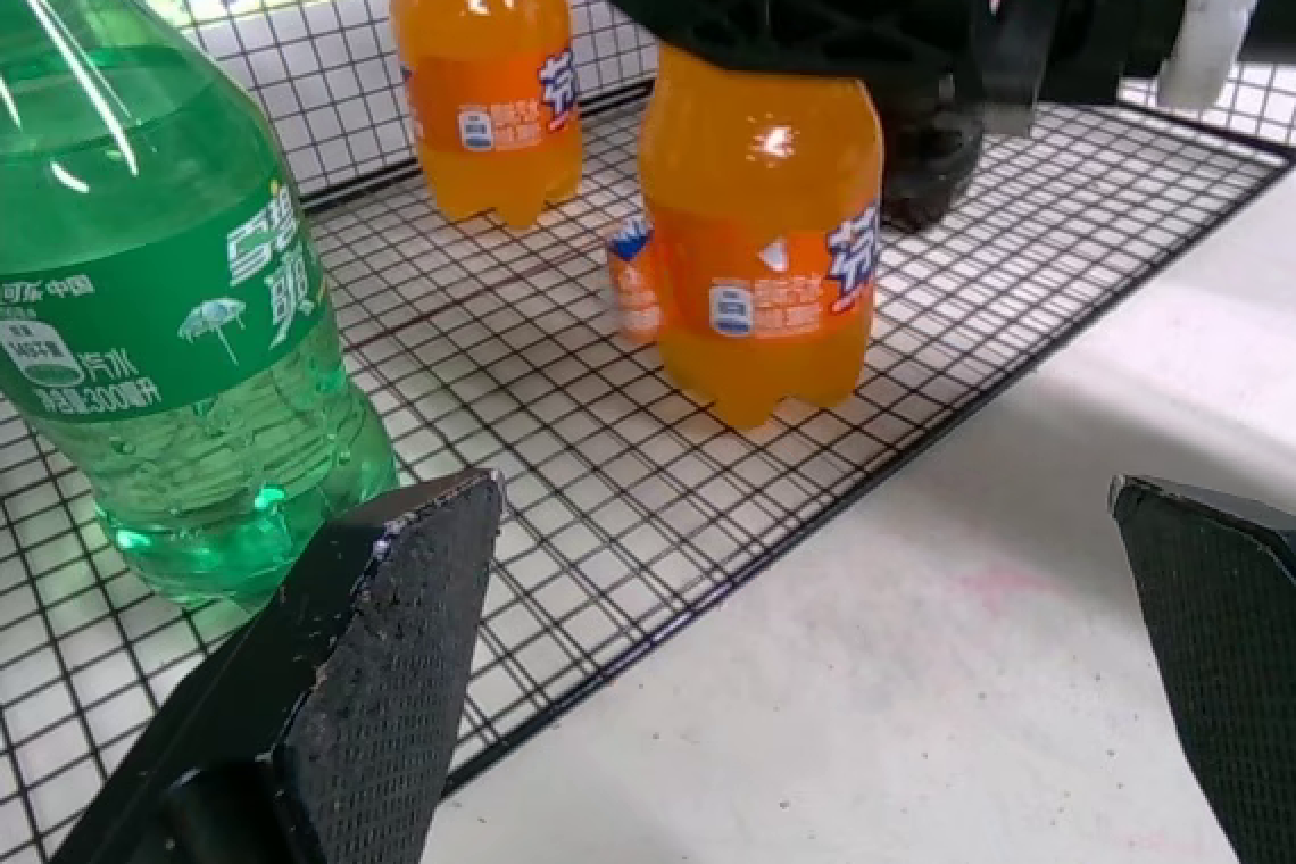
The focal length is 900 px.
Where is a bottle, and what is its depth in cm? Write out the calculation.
Location: (478, 5)
Endpoints: (401, 60), (570, 40)
Span in the image = sqrt((570 - 401)^2 + (60 - 40)^2) = 170 px
Real span ≈ 5.8 cm
Distance = focal length * real span / span in the image = 900 * 5.8 / 170 = 30.7 cm
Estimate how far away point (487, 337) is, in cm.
30.1
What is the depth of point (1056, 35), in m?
0.155
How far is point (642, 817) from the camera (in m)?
0.173
